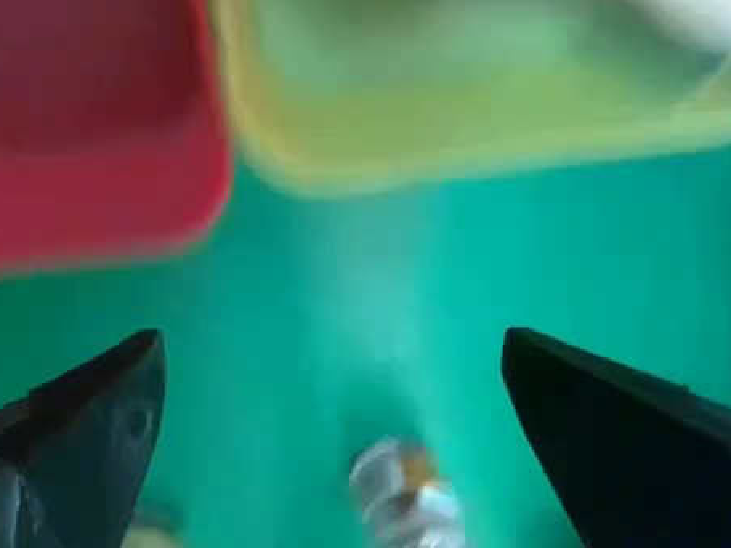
<question>Give me the side offset to the yellow tray @ (512, 124), measured from the fingertips. No need to be exact.</question>
<answer>Right: 4 centimetres.</answer>
<question>Determine if the end effector, advanced 5 centimetres along its pointing direction, would still be short of the yellow tray @ (512, 124). True or false?</question>
<answer>False.</answer>
<question>in gripper frame, up/down to the yellow tray @ (512, 124)? No need to be exact.</question>
<answer>Up: 4 centimetres.</answer>
